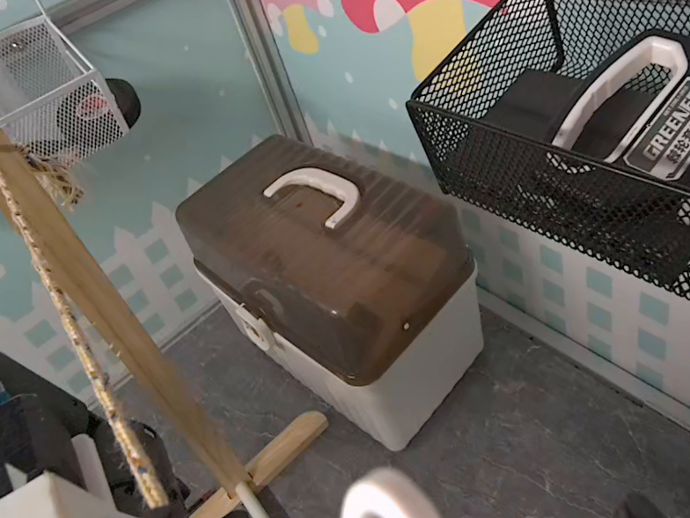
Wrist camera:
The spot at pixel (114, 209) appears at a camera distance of 33 in.
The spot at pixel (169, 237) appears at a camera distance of 36 in.
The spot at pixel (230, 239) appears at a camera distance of 25 in.
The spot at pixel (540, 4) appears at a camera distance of 16 in.
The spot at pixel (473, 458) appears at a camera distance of 25 in.
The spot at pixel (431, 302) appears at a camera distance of 23 in.
